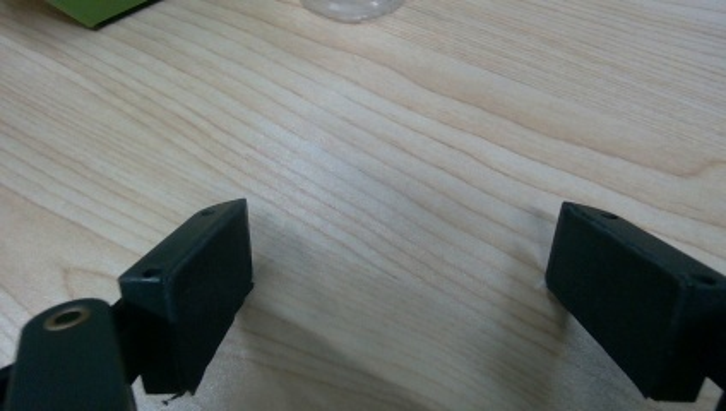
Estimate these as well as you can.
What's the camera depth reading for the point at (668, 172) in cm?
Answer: From the look of it, the point at (668, 172) is 11.9 centimeters from the camera.
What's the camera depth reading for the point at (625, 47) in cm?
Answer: From the look of it, the point at (625, 47) is 14.6 centimeters from the camera.
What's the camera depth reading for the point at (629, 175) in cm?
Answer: From the look of it, the point at (629, 175) is 11.8 centimeters from the camera.
